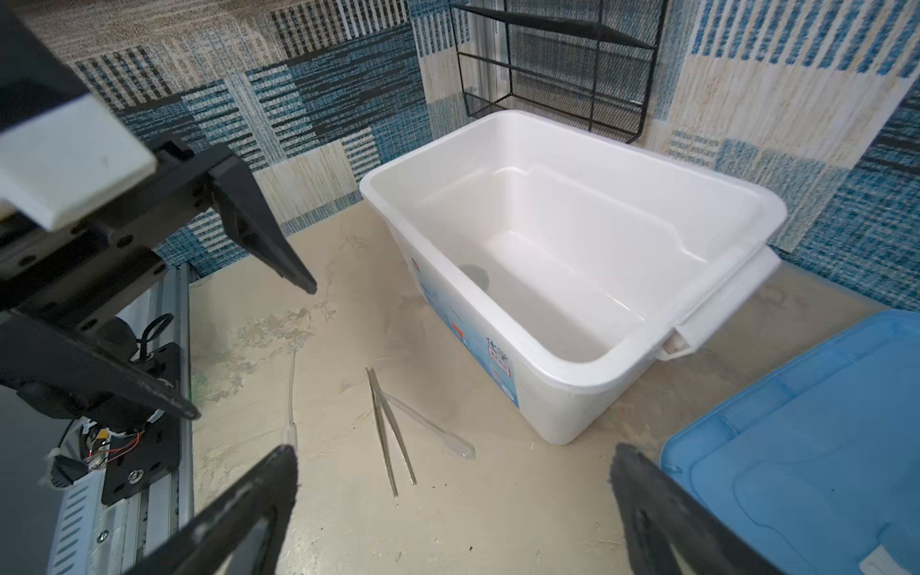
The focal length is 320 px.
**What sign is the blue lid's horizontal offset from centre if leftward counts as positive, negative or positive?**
negative

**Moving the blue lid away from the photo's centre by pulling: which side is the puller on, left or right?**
right

